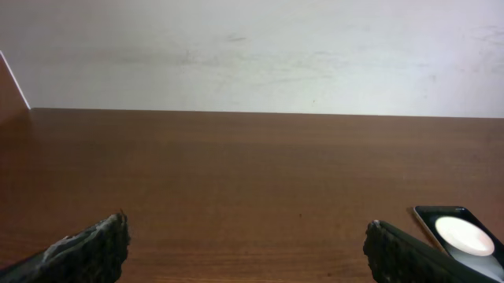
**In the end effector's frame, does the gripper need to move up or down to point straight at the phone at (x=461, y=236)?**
You'd move down.

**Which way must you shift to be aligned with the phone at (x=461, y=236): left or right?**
Right, I think.

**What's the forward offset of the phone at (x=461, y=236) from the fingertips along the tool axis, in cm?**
Close to 15.4 centimetres.

